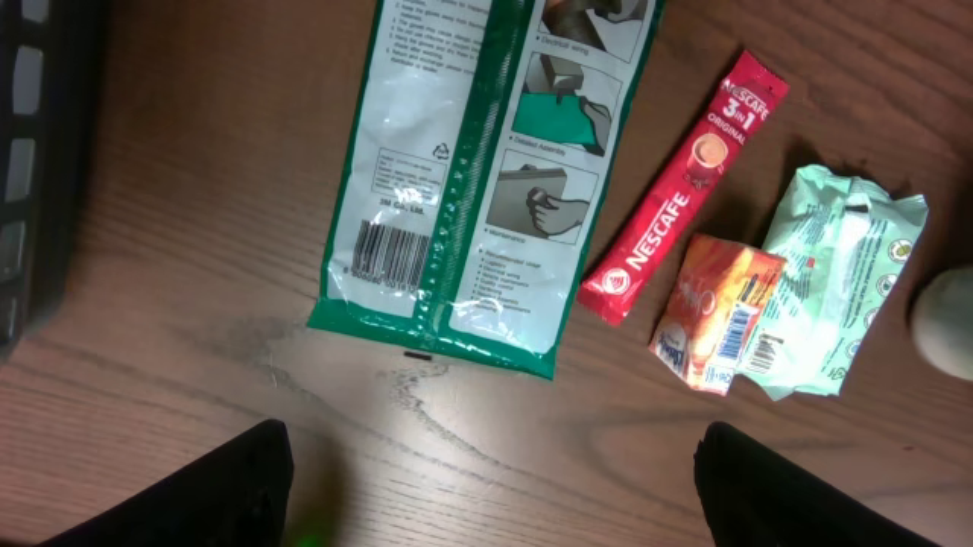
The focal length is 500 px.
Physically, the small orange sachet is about 7.1 centimeters in length.
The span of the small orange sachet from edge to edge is 4.6 centimeters.
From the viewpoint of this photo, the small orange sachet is 23.2 centimeters away.
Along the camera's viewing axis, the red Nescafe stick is 25.3 centimeters out.
